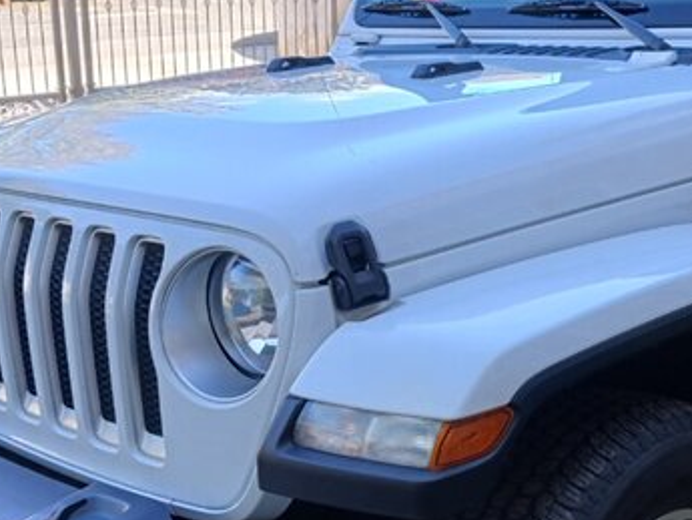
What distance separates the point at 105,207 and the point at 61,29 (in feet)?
28.6

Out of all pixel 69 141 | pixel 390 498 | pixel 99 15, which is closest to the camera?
pixel 390 498

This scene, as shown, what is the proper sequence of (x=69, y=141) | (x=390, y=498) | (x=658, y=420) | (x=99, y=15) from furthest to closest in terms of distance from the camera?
1. (x=99, y=15)
2. (x=69, y=141)
3. (x=658, y=420)
4. (x=390, y=498)

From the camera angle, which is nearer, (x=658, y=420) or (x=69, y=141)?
(x=658, y=420)

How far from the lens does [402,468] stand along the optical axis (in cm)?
190

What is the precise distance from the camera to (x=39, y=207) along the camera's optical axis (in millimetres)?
2447

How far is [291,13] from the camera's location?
12.0 m

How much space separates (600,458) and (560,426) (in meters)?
0.10

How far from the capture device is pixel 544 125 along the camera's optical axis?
2402mm

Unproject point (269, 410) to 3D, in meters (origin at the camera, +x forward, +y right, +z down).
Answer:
(2.07, -0.12, 0.23)

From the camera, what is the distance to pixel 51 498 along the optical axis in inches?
93.2

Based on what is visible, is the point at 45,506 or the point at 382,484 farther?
the point at 45,506

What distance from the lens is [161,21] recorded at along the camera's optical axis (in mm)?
11140

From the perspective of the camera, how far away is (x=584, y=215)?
2.35 metres

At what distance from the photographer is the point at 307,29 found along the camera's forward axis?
12083 mm

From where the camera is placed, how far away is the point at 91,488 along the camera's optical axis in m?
2.30

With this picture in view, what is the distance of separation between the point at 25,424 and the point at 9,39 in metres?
8.74

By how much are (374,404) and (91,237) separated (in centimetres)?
65

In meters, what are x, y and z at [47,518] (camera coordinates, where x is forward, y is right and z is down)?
(2.14, -0.46, 0.40)

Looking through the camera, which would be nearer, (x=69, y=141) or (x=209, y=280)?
(x=209, y=280)

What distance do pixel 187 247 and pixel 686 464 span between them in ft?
2.97

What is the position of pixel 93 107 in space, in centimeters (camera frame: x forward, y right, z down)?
(295, -53, -32)

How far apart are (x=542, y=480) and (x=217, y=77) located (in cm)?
165
